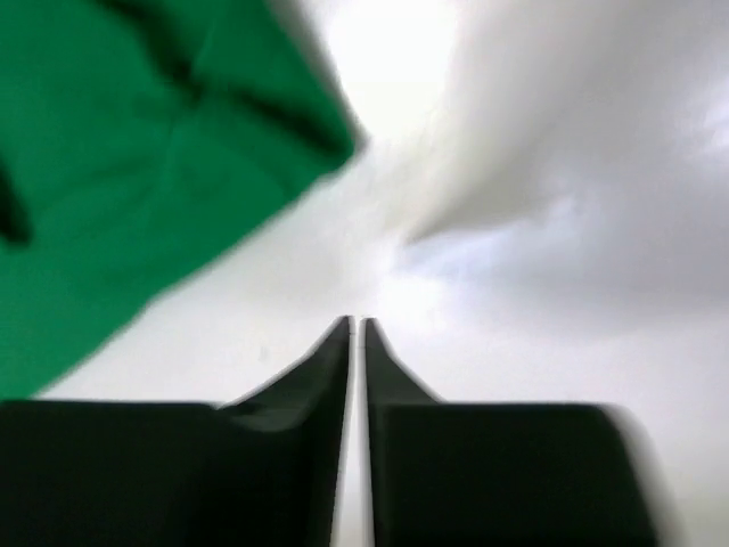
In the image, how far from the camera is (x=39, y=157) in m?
0.188

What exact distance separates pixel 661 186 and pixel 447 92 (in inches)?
2.66

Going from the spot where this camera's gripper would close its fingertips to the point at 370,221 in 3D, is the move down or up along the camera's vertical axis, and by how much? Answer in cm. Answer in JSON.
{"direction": "up", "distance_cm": 3.7}

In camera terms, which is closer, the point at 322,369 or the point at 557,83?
the point at 322,369

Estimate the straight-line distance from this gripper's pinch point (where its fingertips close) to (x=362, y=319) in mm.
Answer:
42

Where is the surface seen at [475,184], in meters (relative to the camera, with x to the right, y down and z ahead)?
(0.032, -0.028, 0.144)

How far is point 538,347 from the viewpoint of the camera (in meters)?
0.173

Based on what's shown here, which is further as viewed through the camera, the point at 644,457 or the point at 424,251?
the point at 644,457

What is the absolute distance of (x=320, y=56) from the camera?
0.135 metres

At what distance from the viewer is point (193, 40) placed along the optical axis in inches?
5.57

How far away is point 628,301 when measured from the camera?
0.497ft

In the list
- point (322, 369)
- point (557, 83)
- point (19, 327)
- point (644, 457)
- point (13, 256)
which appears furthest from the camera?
point (19, 327)

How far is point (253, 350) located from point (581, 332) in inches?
5.95

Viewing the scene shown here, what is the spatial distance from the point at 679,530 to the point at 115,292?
299 mm

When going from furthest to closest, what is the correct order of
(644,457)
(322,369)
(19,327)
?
(19,327)
(644,457)
(322,369)

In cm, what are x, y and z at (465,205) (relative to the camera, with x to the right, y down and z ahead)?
(3.0, -2.1, 14.9)

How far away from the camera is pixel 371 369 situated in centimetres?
10.0

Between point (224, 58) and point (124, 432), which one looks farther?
point (224, 58)

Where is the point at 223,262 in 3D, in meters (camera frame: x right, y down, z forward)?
(-0.066, -0.003, 0.196)

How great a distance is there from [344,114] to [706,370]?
155 millimetres

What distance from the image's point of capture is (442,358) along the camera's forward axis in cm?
19.1

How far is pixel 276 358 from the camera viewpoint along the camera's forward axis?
0.223 meters

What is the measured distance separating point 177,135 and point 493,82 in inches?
4.40

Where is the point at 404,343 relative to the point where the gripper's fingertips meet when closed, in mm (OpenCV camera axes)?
(19, 12, 43)

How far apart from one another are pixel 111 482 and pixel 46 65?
0.188 m

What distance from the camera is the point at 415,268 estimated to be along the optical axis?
16.9 cm

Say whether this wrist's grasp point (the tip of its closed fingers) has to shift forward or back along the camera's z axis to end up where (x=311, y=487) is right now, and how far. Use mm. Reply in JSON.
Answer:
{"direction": "back", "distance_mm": 89}
